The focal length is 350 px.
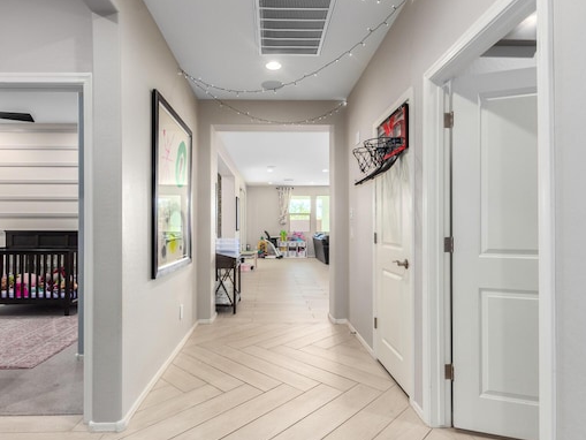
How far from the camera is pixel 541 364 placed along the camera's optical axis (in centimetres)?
117

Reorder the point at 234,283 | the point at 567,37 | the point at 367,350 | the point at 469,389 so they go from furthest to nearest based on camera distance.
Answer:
the point at 234,283 > the point at 367,350 > the point at 469,389 > the point at 567,37

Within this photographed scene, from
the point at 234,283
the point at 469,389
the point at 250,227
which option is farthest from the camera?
the point at 250,227

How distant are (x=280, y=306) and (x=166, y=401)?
8.36ft

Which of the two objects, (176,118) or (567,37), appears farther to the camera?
(176,118)

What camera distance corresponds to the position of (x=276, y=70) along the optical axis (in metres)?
3.11

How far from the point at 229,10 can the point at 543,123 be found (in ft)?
6.37

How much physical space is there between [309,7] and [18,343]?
3.67 m

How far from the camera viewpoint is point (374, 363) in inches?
110

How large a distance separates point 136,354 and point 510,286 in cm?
207

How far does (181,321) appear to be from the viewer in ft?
10.1

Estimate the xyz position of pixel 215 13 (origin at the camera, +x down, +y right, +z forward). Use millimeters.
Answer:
(-1360, -511, 2259)

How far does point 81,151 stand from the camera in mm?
2863

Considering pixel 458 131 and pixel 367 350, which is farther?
pixel 367 350

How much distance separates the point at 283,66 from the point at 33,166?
12.3ft

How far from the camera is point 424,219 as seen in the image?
195 centimetres

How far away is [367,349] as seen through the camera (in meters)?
3.06

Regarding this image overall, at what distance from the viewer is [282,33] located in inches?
98.5

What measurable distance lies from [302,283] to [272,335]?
120 inches

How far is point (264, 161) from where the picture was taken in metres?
7.99

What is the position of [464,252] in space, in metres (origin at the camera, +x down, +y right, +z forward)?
(0.17, 0.89, 1.89)

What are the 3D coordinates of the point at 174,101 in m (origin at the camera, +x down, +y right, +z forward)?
(-0.99, -1.00, 2.87)
